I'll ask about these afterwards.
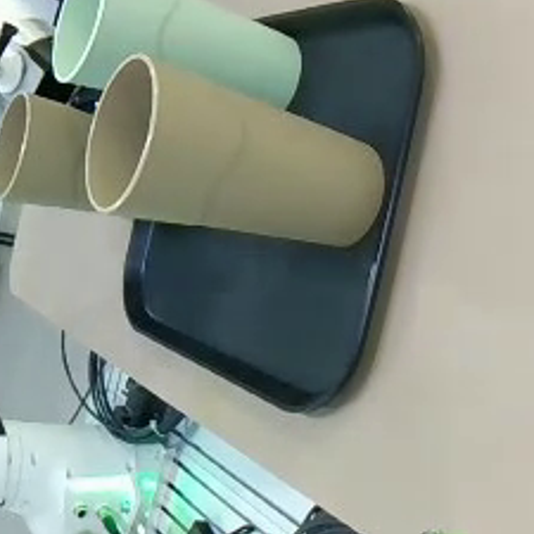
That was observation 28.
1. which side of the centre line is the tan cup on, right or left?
Left
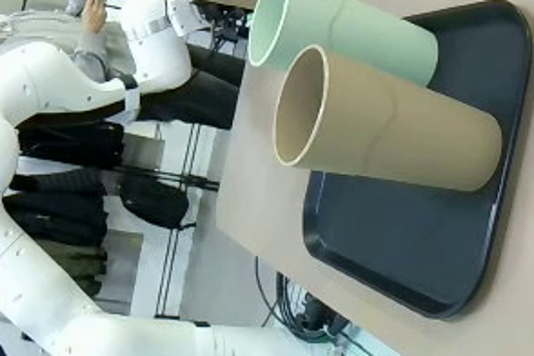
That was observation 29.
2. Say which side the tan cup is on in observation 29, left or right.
Right
